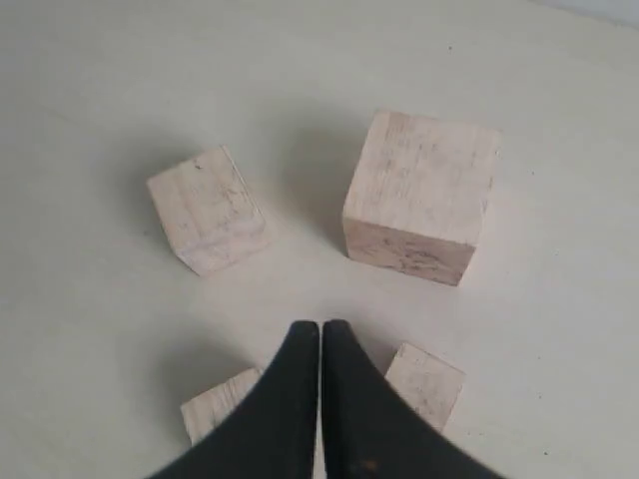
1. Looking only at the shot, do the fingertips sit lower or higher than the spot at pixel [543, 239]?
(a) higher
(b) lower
b
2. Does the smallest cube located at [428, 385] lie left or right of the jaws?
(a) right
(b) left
a
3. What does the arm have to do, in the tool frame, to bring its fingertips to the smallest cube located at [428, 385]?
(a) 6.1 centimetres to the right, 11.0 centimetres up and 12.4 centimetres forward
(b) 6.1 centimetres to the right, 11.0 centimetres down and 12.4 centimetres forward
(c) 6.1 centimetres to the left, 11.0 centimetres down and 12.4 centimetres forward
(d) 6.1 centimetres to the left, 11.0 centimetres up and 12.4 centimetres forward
b
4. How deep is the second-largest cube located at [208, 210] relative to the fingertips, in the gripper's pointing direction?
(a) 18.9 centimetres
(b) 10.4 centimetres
a
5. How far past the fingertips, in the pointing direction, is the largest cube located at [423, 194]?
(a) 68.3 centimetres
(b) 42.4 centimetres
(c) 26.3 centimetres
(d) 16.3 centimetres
d
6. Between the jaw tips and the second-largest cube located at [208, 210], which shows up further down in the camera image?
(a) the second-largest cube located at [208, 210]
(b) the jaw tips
b
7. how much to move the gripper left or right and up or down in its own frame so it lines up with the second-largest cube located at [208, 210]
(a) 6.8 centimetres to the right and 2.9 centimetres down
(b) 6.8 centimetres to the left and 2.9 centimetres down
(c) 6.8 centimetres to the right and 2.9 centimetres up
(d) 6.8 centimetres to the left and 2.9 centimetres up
b
